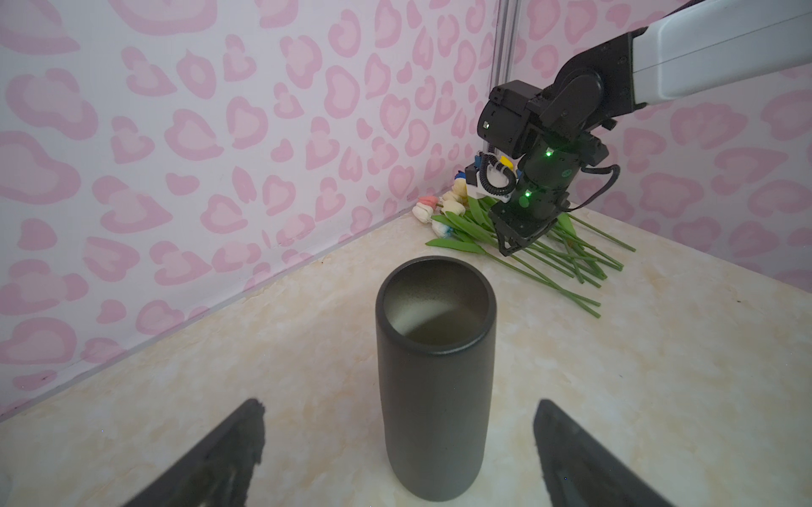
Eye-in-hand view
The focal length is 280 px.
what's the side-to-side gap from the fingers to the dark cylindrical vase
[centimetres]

right 3.0 centimetres

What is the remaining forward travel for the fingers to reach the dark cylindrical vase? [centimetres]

10.1 centimetres

